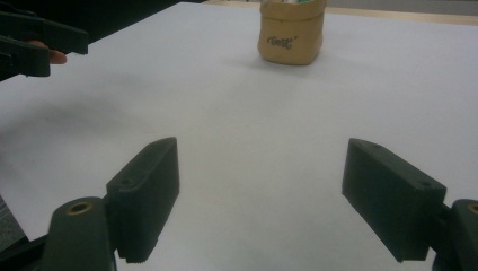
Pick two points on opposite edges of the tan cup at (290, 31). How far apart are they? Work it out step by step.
True span ≈ 7.4 cm
Opposite edges: (260, 29), (321, 33)
Span in the image = √((321 − 260)² + (33 − 29)²) = 61 px
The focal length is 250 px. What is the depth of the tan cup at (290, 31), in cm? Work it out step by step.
Depth = focal length × true span ÷ span in the image = 250 × 7.4 ÷ 61 = 30.3 cm
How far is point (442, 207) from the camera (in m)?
0.066
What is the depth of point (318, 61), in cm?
31.9
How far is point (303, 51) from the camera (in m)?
0.299
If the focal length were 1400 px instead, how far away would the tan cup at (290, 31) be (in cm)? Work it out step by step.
Depth = focal length × true span ÷ span in the image = 1400 × 7.4 ÷ 61 = 169.8 cm
